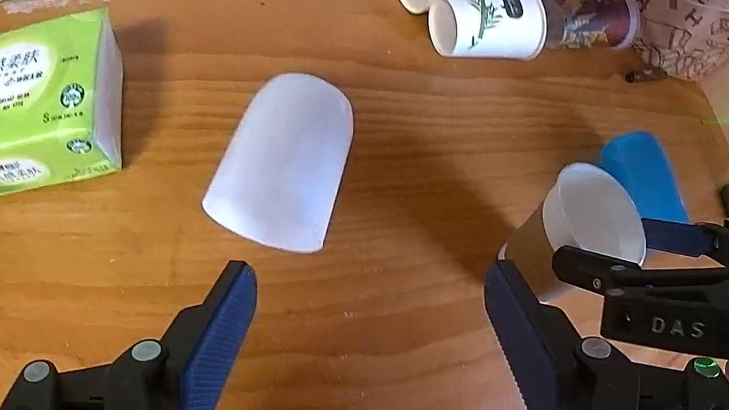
Which way does the green packet have to go in the picture to reach the frosted white cup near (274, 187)? Up or down?
Answer:
down
With the green packet as reference, answer right or left: where is the frosted white cup in the image?
Answer:
right
Is the width of the frosted white cup under 2in? Answer yes or no.
Answer:
no
